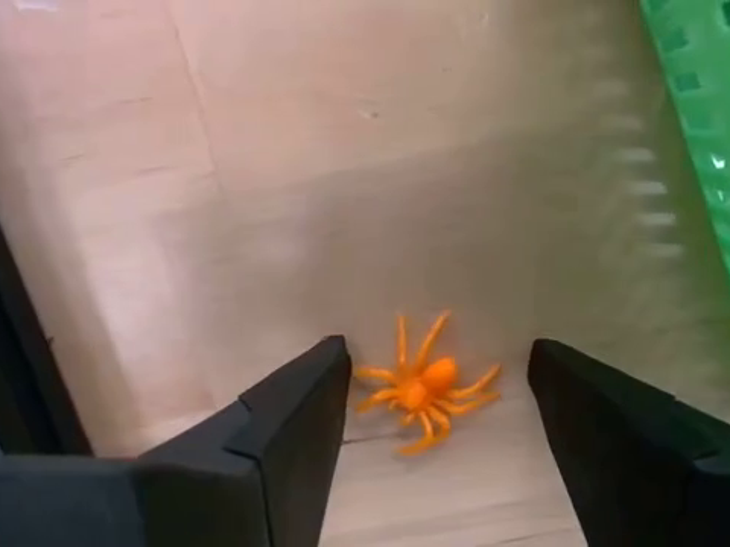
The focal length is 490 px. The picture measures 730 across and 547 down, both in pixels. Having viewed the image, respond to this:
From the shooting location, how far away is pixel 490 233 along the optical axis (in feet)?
0.304

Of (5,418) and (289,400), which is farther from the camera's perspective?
(5,418)

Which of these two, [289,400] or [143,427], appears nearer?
[289,400]

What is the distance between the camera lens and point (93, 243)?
0.331ft

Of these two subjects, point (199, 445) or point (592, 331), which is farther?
point (592, 331)

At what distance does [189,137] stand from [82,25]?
0.027 meters

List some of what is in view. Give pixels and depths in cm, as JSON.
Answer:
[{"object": "small orange plastic spider", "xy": [423, 386], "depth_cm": 10.1}]

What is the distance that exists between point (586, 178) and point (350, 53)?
0.158 feet

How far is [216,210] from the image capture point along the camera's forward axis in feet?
0.320

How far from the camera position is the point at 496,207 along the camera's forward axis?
0.091 metres

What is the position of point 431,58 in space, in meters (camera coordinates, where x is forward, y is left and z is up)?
(0.087, -0.012, 0.038)

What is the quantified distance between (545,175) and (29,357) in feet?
0.360

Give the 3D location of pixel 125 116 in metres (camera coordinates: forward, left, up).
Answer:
(0.094, 0.044, 0.029)

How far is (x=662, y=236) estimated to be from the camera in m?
0.089

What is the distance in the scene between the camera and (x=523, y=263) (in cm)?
9.4

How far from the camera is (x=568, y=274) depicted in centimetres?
9.3

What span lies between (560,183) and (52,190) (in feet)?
0.318

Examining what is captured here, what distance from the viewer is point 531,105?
0.281 ft
